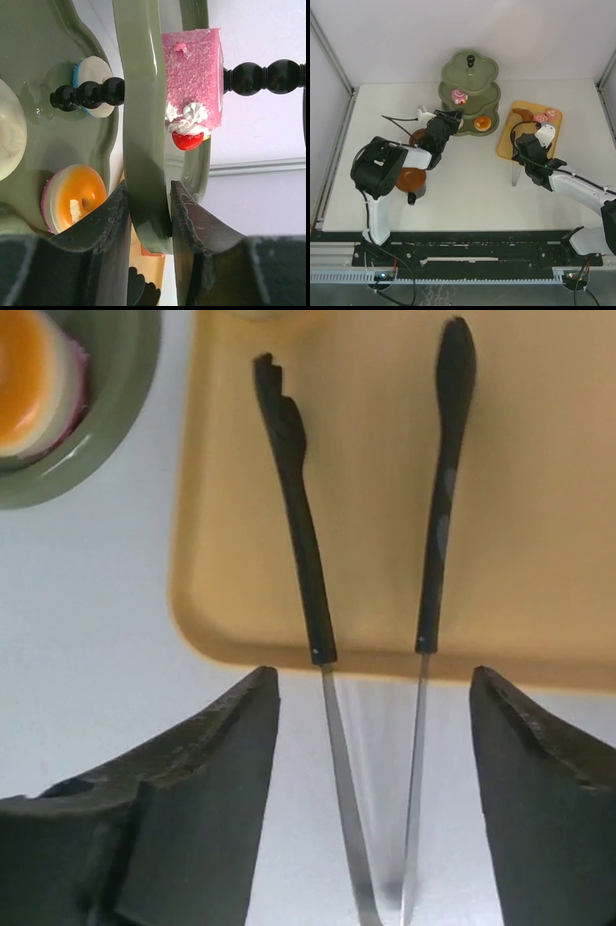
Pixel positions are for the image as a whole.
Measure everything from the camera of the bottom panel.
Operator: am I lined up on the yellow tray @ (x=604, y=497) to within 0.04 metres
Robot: no
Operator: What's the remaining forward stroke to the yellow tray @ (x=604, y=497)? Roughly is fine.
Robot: 9 centimetres ahead.
